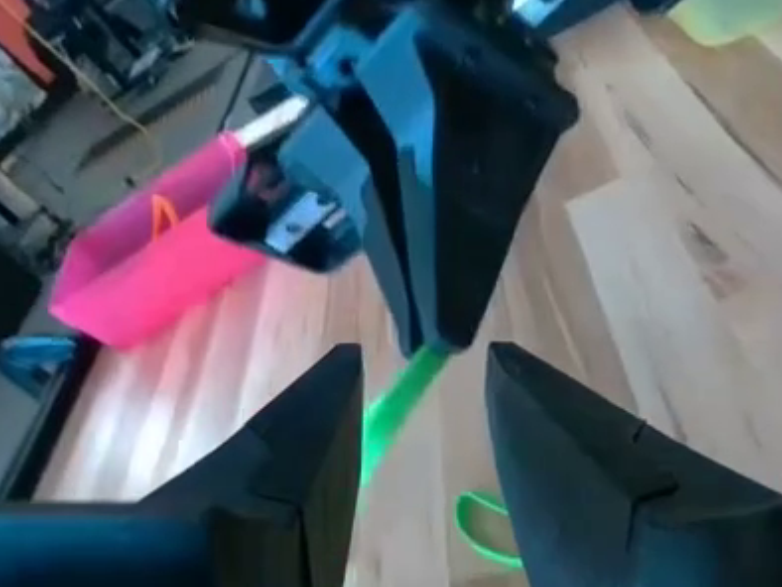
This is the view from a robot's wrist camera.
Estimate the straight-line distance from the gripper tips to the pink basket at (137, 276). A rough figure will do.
17 in
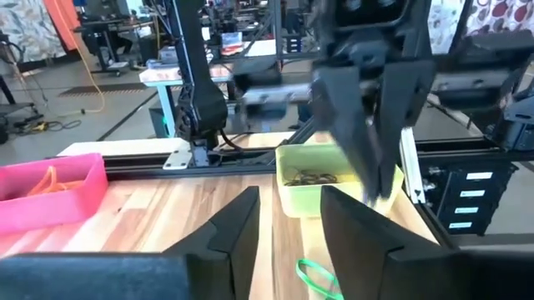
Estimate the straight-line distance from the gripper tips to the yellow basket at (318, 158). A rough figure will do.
16 in
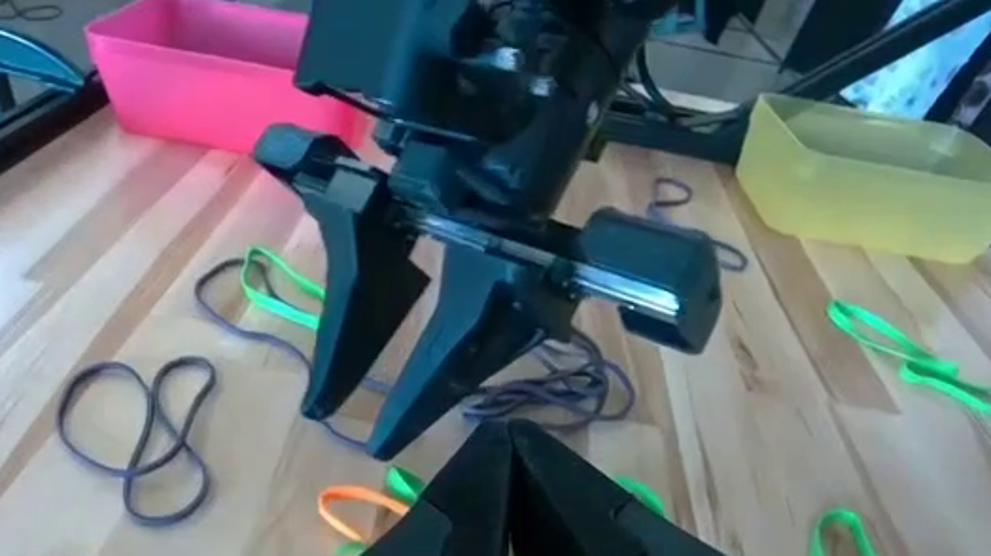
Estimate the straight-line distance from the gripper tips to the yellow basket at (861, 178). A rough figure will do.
17 in
